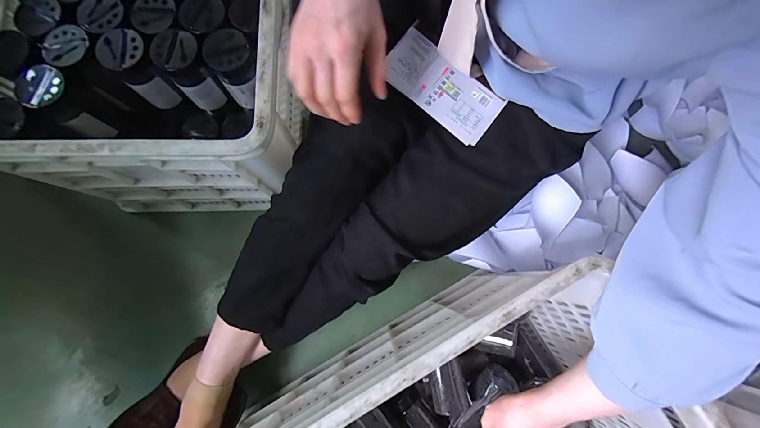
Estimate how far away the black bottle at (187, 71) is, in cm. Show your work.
Edge pixels: (158, 33), (226, 103)
Real size ≈ 15.3 cm
Size in pixels = √((226 − 158)² + (103 − 33)²) = 98 px
Focal length ≈ 340 px
Depth = focal length × real size / size in pixels = 340 × 15.3 / 98 = 53.1 cm
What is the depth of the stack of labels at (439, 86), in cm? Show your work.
Edge pixels: (393, 48), (489, 127)
Real size ≈ 16.6 cm
Size in pixels = √((489 − 393)² + (127 − 48)²) = 124 px
Depth = focal length × real size / size in pixels = 340 × 16.6 / 124 = 45.5 cm
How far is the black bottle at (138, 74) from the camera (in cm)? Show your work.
Edge pixels: (101, 35), (182, 100)
Real size ≈ 16.2 cm
Size in pixels = √((182 − 101)² + (100 − 35)²) = 104 px
Depth = focal length × real size / size in pixels = 340 × 16.2 / 104 = 53.0 cm
